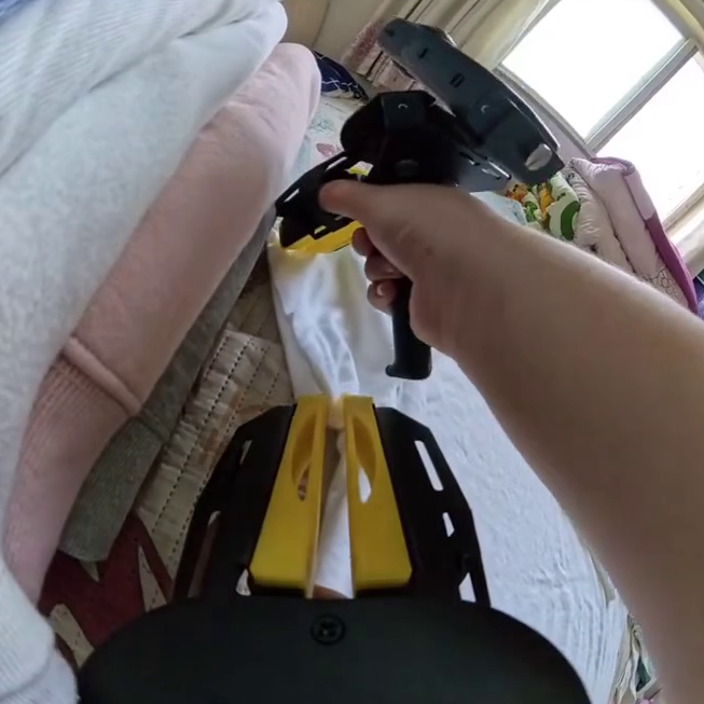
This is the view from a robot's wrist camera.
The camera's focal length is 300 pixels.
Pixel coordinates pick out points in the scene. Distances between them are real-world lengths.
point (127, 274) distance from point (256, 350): 15.2 cm
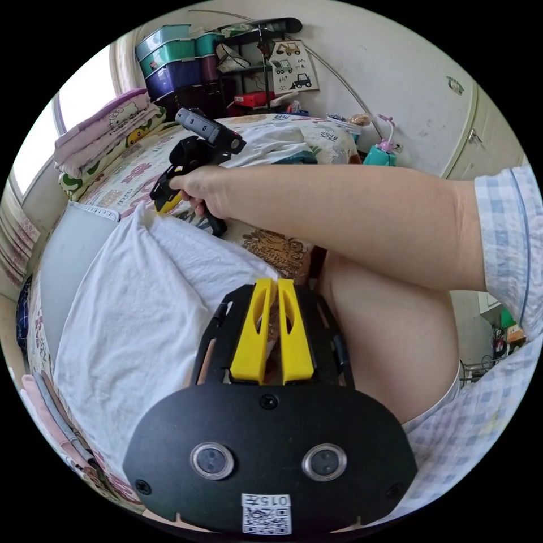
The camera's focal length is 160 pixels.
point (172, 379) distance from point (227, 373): 16.0 cm
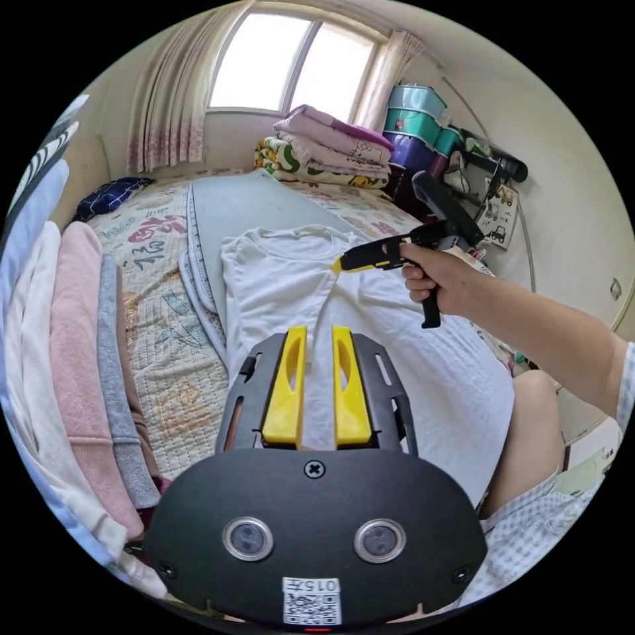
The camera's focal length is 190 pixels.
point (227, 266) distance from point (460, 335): 52.6 cm
